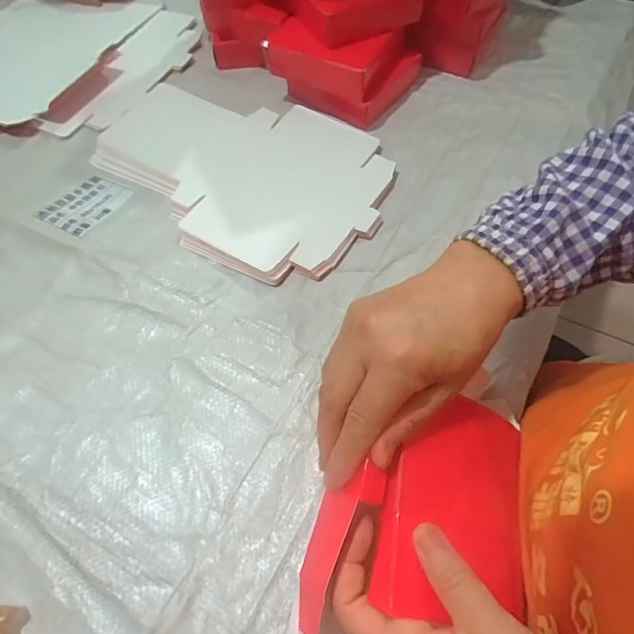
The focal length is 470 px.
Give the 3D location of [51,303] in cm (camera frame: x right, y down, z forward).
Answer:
(-27.2, -1.4, 47.9)

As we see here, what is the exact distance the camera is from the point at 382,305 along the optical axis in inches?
10.26

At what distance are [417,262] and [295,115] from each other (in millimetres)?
252

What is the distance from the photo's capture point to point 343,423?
0.835 feet

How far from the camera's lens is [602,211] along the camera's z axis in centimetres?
28.6

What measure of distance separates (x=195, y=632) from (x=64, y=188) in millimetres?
482

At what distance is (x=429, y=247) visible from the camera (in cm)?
49.7

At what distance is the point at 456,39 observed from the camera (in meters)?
0.604

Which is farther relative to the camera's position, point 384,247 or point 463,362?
point 384,247

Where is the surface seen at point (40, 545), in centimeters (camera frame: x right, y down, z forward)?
(-21.8, 18.0, 36.8)

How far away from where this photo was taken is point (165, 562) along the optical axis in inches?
14.19

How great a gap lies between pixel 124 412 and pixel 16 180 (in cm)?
32.4

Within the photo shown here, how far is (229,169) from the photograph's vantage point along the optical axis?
56.0 cm

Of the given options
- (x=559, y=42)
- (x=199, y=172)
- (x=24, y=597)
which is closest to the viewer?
(x=24, y=597)

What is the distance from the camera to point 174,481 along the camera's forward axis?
15.51 inches

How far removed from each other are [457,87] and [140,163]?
0.424 m

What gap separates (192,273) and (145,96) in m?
0.295

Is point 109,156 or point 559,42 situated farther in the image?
point 559,42

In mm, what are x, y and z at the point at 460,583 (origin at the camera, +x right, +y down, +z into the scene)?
(70, 131, 230)

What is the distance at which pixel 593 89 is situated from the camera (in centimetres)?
63.1

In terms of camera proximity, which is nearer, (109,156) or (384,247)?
(384,247)

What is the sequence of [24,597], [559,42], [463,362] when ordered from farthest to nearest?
[559,42]
[24,597]
[463,362]

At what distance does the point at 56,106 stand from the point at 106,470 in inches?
18.94
